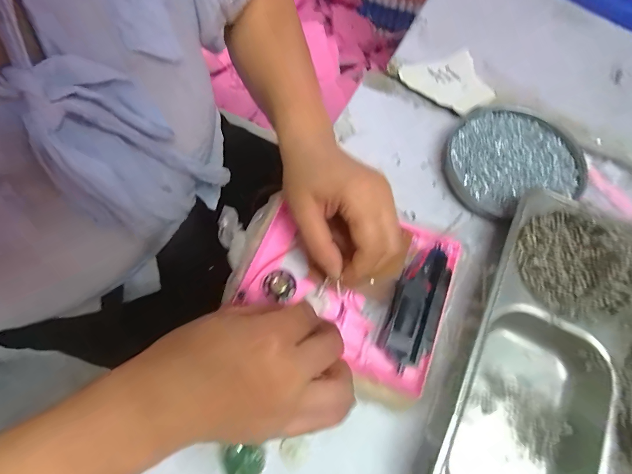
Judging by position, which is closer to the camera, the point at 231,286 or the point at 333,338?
the point at 333,338

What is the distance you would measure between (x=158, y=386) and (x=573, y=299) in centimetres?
31.2

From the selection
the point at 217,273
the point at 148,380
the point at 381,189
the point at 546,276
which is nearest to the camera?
the point at 148,380

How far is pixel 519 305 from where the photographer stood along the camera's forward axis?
0.273 meters

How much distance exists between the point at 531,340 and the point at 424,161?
204 millimetres

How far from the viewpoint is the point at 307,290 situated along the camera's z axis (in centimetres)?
29.2

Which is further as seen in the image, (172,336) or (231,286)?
(231,286)

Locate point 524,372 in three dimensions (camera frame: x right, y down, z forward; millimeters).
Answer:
(185, 120, 293)

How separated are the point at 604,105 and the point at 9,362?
1020mm

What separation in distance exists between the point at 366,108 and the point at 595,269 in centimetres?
28.1

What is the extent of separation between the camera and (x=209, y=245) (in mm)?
414

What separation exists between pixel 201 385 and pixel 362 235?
0.440 feet

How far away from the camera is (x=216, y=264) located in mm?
409

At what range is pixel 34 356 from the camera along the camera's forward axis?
2.048 ft

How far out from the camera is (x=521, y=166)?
35.3 centimetres

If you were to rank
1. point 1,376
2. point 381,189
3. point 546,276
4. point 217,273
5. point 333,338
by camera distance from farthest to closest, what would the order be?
point 1,376
point 217,273
point 546,276
point 381,189
point 333,338

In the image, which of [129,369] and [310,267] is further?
[310,267]

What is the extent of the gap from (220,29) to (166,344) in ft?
0.935

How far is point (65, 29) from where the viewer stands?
0.564 ft

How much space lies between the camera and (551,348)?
10.97 inches

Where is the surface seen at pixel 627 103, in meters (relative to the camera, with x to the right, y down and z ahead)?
(0.381, -0.163, 0.399)

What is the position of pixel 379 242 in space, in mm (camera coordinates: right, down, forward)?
(45, 4, 234)

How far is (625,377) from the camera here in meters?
0.250
